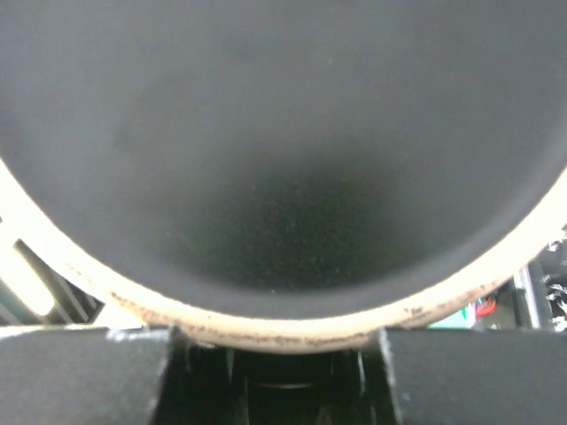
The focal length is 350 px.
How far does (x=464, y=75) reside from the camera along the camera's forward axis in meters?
0.06

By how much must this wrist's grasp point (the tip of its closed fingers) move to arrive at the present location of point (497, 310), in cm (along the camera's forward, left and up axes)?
(41.1, -34.5, -13.4)

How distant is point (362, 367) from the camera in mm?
35

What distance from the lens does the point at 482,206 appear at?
0.203ft

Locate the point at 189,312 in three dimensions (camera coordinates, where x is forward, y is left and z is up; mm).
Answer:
(56, 16, -16)

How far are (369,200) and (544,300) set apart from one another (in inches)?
22.02

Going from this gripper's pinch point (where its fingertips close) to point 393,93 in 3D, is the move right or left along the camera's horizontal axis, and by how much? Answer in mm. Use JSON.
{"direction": "right", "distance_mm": 21}

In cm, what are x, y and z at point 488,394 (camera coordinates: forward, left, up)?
(2.9, -1.7, -1.5)

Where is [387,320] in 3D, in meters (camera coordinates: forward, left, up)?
(0.058, -0.017, -0.017)

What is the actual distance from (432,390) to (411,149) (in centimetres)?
4.4

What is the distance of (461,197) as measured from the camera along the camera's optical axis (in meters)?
0.06

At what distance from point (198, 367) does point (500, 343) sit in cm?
3.4

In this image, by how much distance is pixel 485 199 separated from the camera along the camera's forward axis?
62 millimetres

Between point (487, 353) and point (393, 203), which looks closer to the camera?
point (487, 353)

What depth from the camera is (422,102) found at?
6.3 centimetres

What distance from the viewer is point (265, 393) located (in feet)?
0.23

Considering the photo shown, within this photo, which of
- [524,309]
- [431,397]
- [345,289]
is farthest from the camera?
[524,309]

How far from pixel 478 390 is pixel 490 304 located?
646mm

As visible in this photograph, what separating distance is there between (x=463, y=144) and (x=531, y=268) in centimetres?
58.8

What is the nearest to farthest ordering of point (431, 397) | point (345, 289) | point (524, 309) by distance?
point (431, 397) → point (345, 289) → point (524, 309)

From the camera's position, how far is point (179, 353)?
1.41 inches

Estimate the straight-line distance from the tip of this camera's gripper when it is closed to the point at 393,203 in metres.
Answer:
0.09

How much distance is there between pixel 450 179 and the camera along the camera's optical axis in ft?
0.20

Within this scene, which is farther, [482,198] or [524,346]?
[482,198]

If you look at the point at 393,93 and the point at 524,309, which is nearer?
the point at 393,93

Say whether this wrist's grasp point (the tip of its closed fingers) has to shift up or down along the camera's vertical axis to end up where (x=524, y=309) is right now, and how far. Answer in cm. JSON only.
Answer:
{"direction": "down", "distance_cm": 12.0}
